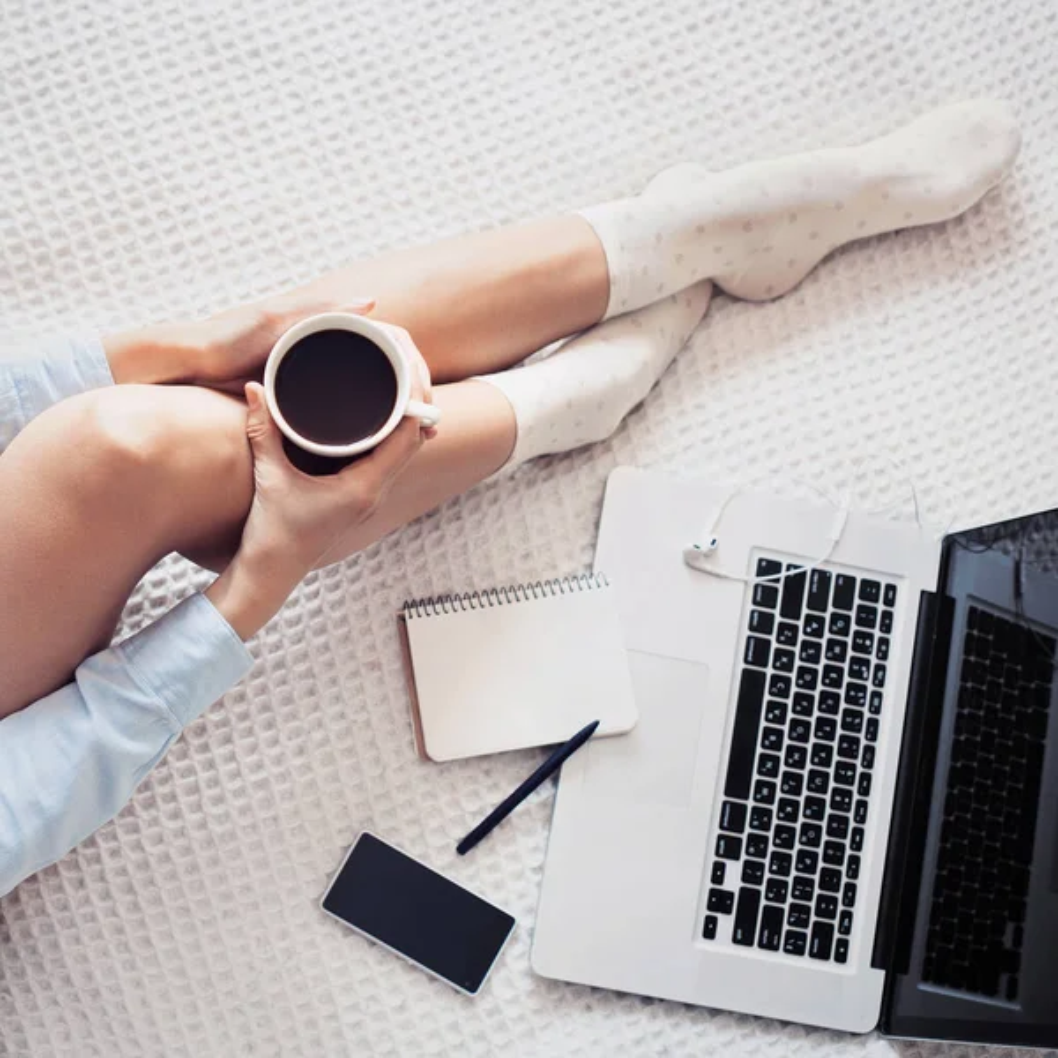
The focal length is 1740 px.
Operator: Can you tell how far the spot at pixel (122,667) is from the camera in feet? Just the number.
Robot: 3.6
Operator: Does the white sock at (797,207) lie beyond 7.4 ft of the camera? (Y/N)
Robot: N
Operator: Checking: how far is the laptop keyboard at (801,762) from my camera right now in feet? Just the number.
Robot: 4.1
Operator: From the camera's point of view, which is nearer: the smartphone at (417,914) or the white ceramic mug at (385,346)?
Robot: white ceramic mug
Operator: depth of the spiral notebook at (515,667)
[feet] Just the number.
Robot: 4.1
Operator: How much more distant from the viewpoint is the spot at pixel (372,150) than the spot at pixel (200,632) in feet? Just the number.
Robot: 0.8
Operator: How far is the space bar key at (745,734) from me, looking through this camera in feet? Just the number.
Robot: 4.1
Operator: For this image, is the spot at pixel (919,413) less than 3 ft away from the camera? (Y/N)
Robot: N
